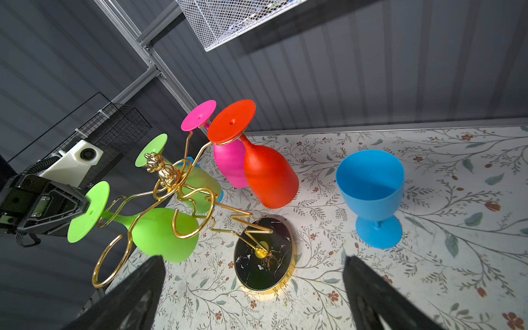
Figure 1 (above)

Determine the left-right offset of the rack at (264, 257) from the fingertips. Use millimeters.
26mm to the right
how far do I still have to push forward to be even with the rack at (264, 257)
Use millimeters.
around 218mm
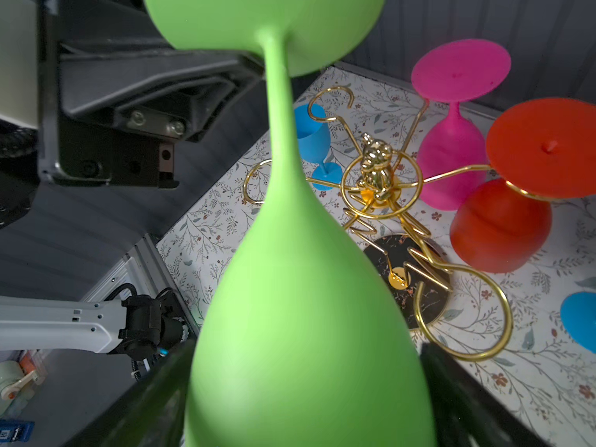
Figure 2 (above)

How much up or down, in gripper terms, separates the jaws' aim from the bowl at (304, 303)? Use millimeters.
39mm up
